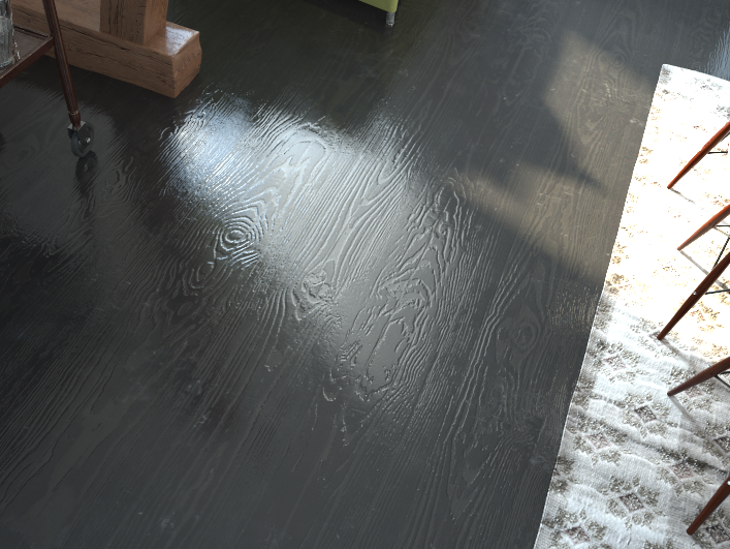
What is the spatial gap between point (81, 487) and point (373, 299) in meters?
0.86

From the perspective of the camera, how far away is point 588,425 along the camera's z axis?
2183 millimetres

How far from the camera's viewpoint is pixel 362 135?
289cm

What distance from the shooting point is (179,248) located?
8.05 ft

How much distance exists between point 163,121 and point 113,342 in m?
0.88

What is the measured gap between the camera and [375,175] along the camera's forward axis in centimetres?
276

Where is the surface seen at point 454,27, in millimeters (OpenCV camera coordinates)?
(337, -924, 3422)

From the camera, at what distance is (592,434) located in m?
2.16

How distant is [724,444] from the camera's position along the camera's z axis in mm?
2194

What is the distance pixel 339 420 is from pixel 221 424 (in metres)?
0.27

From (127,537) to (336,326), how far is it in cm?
73

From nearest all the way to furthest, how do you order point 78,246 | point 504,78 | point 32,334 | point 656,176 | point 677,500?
point 677,500, point 32,334, point 78,246, point 656,176, point 504,78

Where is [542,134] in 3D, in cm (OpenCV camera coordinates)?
(59, -46, 301)

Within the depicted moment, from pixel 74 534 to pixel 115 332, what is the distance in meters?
0.53

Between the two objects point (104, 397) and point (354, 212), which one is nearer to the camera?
point (104, 397)

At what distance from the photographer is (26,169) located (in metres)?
2.60

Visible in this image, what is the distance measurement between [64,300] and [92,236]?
0.23 meters

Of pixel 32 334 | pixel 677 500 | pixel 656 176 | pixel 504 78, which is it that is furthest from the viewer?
pixel 504 78

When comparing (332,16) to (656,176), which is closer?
(656,176)

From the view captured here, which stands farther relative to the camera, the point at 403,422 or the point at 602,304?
the point at 602,304

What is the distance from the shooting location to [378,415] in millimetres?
2147

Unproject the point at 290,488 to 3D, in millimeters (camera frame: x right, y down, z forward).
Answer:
(-160, 463, 1988)

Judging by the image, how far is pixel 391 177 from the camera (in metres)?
2.76
